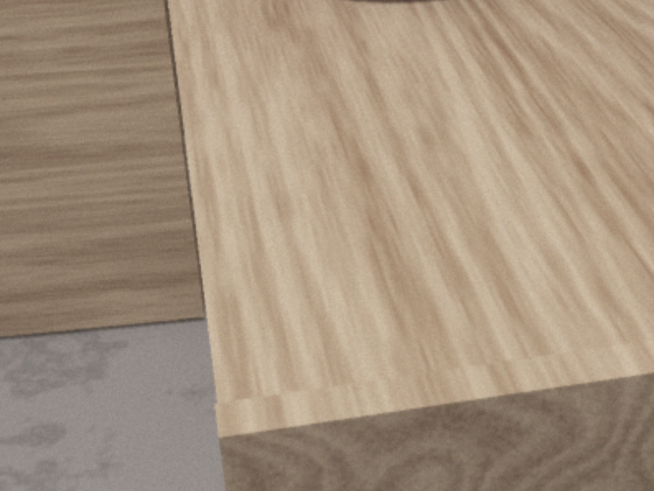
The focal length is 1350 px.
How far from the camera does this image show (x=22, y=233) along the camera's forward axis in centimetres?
58.0

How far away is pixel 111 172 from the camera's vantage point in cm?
56.8

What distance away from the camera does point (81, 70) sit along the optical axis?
0.55 metres

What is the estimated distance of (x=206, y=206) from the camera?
1.034 ft

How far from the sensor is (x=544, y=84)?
0.36 meters

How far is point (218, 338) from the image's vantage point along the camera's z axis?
0.874 ft

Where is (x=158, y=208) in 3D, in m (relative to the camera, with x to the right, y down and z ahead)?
(-0.071, -0.016, 0.578)

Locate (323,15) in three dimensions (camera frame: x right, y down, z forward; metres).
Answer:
(-0.001, -0.072, 0.422)

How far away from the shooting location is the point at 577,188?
311 millimetres

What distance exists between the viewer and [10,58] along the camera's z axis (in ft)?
1.77

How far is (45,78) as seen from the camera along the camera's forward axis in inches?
21.50

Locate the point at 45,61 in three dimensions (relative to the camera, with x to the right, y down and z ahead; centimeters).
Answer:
(-11.2, -7.3, 54.3)
